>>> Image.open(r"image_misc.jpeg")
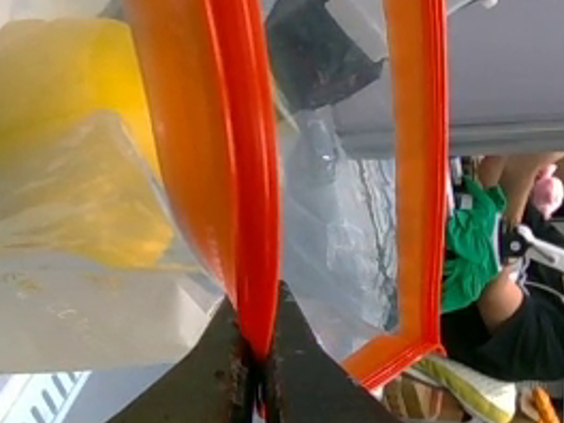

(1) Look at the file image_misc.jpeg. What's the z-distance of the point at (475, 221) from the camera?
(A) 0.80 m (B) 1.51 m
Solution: (B)
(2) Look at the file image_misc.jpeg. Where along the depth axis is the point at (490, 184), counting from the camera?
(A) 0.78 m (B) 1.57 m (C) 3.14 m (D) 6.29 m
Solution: (B)
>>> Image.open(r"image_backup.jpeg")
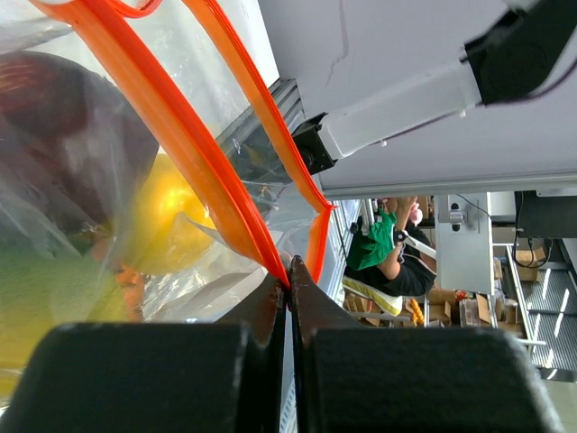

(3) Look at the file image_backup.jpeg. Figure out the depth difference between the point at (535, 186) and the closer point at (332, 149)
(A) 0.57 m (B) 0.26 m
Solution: (B)
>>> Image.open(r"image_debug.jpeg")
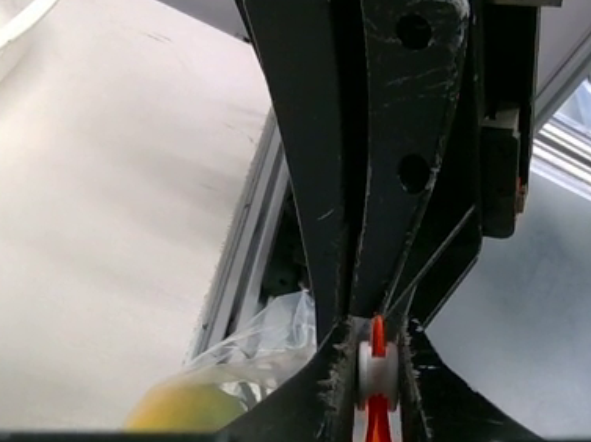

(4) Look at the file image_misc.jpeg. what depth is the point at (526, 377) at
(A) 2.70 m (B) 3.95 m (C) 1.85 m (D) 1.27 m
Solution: (C)
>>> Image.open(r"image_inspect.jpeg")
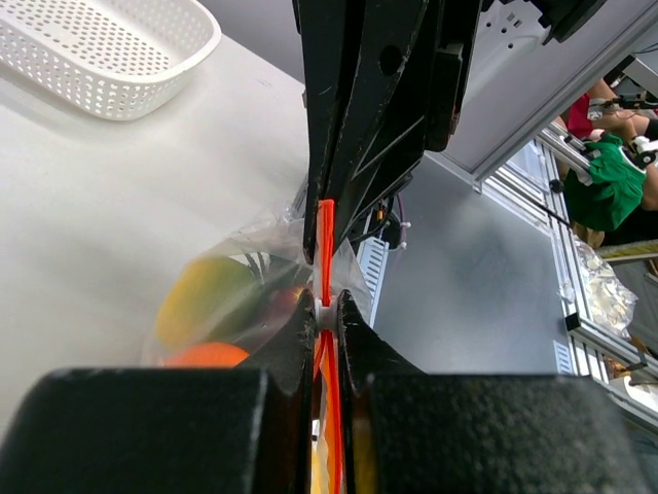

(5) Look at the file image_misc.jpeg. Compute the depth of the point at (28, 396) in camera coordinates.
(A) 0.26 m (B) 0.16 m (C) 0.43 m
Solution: (C)
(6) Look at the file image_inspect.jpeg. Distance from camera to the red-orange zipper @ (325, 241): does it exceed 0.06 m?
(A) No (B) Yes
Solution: (B)
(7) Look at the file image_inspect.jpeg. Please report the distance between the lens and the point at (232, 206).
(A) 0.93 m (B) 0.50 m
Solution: (B)
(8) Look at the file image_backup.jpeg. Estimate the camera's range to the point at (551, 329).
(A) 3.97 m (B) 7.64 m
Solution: (A)
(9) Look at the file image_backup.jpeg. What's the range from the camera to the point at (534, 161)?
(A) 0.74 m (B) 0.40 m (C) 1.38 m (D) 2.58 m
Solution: (A)
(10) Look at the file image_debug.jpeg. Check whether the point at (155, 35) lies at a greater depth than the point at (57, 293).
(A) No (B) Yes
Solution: (B)
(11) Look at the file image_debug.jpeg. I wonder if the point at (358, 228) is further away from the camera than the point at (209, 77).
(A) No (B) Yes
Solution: (A)
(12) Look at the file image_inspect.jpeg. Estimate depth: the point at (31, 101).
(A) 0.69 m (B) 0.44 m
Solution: (B)
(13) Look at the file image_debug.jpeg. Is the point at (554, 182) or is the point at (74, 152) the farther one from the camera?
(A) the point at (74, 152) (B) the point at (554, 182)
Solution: (B)
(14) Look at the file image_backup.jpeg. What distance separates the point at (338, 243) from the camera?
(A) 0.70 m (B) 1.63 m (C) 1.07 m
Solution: (C)
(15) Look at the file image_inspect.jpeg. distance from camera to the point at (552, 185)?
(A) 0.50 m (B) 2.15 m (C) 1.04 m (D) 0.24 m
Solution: (C)
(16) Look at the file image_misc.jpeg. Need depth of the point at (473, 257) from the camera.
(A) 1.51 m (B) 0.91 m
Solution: (A)
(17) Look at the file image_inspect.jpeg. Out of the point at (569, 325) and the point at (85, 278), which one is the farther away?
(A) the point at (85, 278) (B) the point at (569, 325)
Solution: (B)
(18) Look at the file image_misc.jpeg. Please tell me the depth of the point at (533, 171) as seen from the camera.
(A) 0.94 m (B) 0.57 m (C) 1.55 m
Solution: (C)
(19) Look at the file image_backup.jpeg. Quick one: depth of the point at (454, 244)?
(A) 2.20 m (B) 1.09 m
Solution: (B)
